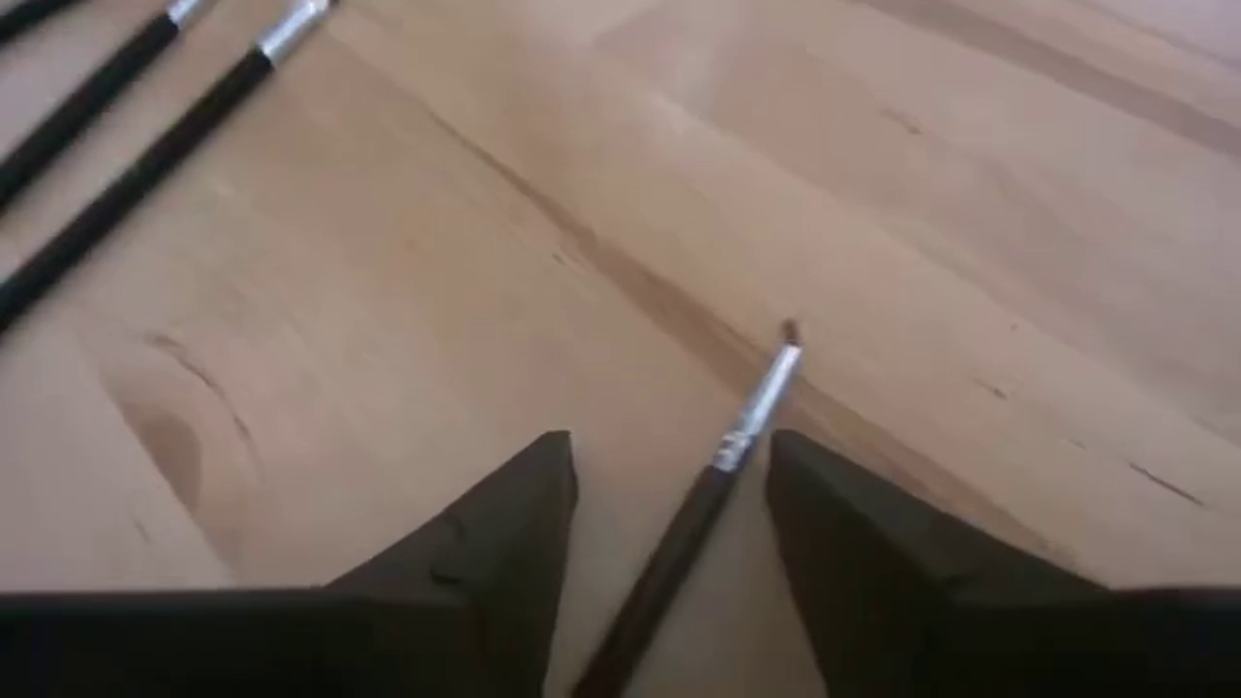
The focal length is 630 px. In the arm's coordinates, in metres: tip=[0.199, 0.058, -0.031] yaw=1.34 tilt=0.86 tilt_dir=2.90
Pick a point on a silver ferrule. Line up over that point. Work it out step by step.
Silver ferrule: pixel (747, 429)
Spot straight below the gripper: (675, 458)
Offset right in the image ≈ 0.012 m
Offset up in the image ≈ 0.003 m
Image right, in the arm's axes = (cos(yaw), sin(yaw)) = (cos(1.34), sin(1.34)) = (0.229, 0.973)
Image up, in the arm's axes = (-sin(yaw), cos(yaw)) = (-0.973, 0.229)
Move = offset right × image right + offset up × image up = 0.012 × (0.229, 0.973) + 0.003 × (-0.973, 0.229) = (0.000, 0.012) m
New position = tip + move = (0.199, 0.058) + (0.000, 0.012) = (0.199, 0.070) m
Distance to move = √(0.000² + 0.012²) = 0.012 m
Lined up to begin with (within 0.02 m)? 0.012 < 0.02, so yes
